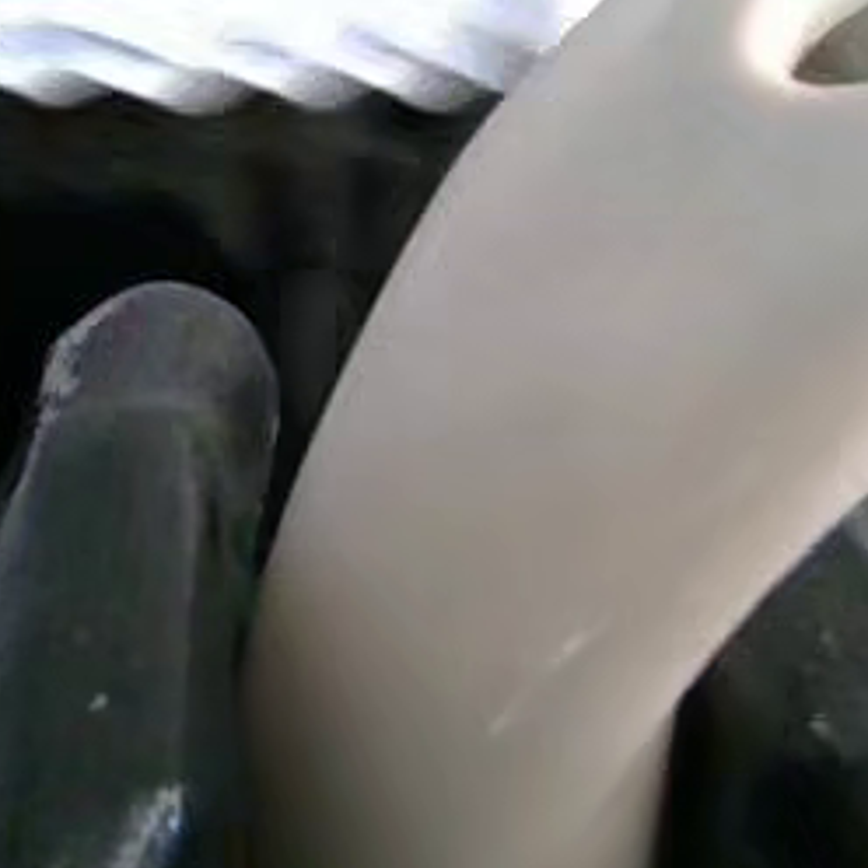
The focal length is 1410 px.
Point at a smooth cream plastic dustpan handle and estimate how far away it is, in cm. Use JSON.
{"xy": [586, 362], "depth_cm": 5.9}
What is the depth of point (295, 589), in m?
0.066
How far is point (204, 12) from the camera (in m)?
0.643
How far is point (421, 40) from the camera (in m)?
0.668
